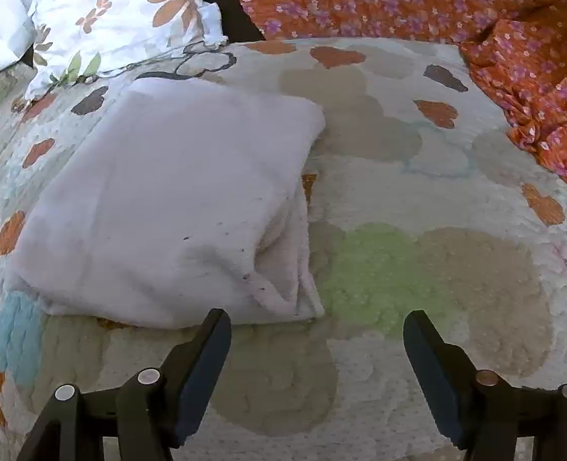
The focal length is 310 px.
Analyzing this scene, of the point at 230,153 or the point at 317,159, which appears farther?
the point at 317,159

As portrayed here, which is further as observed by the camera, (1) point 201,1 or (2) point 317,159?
(1) point 201,1

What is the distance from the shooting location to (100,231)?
178mm

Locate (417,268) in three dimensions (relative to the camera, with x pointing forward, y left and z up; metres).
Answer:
(0.198, -0.091, -0.026)

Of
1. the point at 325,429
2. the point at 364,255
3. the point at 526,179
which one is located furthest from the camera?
the point at 526,179

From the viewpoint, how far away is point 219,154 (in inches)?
8.70

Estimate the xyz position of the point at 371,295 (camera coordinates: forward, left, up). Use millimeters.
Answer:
(187, -55, -41)

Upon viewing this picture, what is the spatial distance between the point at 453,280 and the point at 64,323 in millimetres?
274

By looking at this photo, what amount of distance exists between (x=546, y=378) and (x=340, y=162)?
24.3 centimetres

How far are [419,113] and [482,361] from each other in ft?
0.94

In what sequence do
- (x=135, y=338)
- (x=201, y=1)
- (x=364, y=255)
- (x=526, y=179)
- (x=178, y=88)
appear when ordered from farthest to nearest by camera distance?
(x=201, y=1), (x=178, y=88), (x=526, y=179), (x=364, y=255), (x=135, y=338)

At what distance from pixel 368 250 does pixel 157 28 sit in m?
0.50

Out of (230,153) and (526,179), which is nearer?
(230,153)

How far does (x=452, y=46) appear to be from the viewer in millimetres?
477

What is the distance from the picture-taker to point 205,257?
15.0 centimetres

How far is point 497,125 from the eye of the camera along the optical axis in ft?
1.05

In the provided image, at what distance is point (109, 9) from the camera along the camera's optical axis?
1.255 ft

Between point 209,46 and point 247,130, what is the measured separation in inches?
12.59

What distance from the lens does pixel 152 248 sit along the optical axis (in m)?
0.17

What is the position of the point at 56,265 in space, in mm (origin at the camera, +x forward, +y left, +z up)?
(161, 146, -22)

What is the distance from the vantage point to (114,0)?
1.233 ft

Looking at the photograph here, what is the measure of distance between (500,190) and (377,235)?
15.0 cm

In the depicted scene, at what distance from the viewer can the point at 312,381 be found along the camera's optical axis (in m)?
0.15
